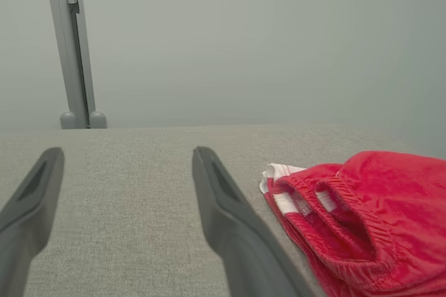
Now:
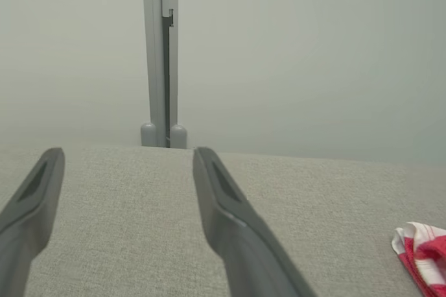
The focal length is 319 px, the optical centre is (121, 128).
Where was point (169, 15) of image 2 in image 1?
[74, 2]
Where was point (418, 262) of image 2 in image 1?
[275, 196]
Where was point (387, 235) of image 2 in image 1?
[256, 180]
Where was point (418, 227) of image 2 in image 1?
[276, 167]
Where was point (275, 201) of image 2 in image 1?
[164, 163]
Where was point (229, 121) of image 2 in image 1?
[143, 104]
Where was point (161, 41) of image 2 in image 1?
[70, 27]
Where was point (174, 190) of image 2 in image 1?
[71, 164]
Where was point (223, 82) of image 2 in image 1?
[133, 65]
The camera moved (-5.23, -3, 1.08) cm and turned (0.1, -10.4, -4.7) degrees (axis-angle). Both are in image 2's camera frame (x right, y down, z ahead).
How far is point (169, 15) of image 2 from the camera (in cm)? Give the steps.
Match in image 1: (74, 2)
Lens distortion: small
Without the rotation = (74, 2) rotated by (-0.1, 10.4, 4.7) degrees = (143, 3)
Disparity in x = 143 - 169 = -26 px
Pixels from centre = 143 - 121 = 22 px
Depth = (focal length * move right - pixels from centre * move ahead) / disparity = (319 * (-5.23) - 22 * 1.08) / (-26) = (-1668.37 - 23.76) / (-26) = -1692.13 / (-26) = 65.1 cm
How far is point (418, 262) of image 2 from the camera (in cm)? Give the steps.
Match in image 1: (275, 196)
Lens distortion: too large to triangulate
Depth ~ 23.2 cm
